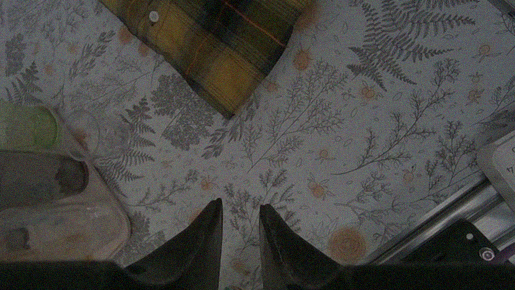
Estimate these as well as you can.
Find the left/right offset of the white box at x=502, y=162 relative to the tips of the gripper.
8.6 inches to the right.
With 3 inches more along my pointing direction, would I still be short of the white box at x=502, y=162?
Yes.
